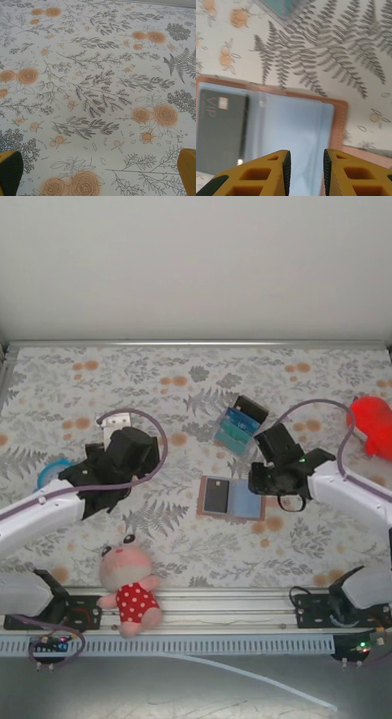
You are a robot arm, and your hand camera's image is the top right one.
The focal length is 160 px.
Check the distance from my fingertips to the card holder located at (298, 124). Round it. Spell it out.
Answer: Six centimetres
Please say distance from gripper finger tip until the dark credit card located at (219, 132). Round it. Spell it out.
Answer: Eleven centimetres
